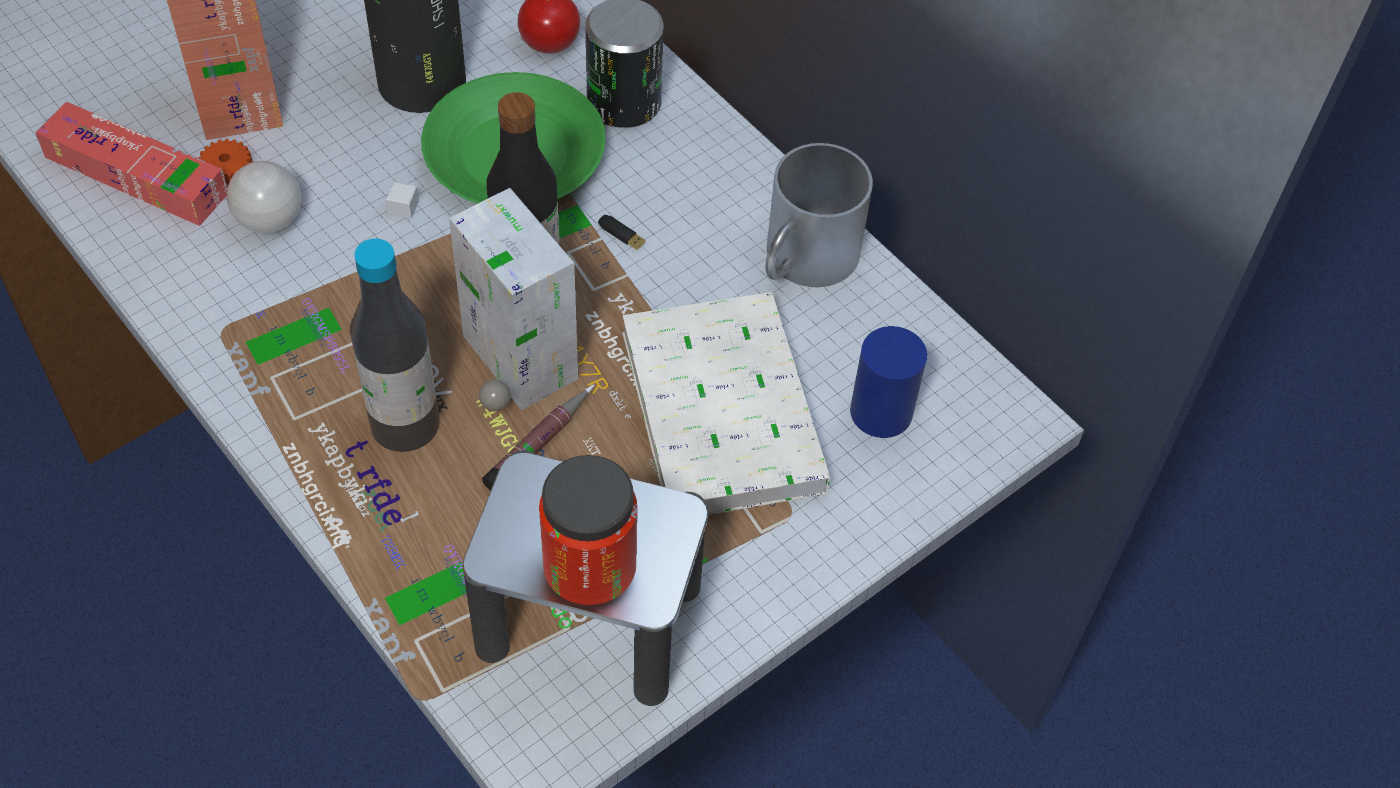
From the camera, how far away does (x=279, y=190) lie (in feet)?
5.23

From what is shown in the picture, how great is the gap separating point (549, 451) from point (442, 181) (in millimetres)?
306

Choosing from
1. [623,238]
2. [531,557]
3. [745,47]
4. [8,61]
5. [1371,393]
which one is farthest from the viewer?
[1371,393]

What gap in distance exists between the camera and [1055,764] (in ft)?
7.45

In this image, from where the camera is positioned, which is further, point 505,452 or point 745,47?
point 745,47

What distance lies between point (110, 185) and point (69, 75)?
6.31 inches

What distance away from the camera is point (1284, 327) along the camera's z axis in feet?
8.83

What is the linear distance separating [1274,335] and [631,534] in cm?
172.9

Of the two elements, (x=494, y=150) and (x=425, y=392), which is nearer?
(x=425, y=392)

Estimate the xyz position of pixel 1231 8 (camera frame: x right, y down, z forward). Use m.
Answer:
(0.412, -0.299, 1.363)

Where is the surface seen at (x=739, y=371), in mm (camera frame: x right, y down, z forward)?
(35, -20, 1535)

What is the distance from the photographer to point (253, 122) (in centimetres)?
170.0

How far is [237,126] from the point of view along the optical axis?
1.70m

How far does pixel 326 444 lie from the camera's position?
1508mm

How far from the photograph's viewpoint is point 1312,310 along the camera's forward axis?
2.71 metres

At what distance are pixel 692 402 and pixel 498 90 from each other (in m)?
0.42

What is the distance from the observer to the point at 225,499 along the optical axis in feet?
8.03
